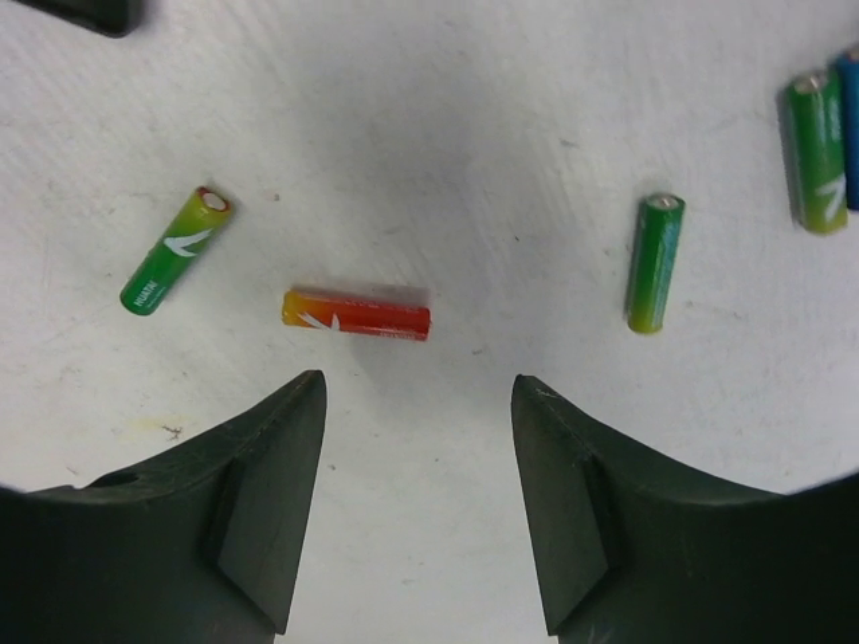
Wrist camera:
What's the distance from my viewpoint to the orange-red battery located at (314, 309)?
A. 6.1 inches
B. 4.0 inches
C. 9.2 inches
A.
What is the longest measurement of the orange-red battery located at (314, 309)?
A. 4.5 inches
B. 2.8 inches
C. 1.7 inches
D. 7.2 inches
C.
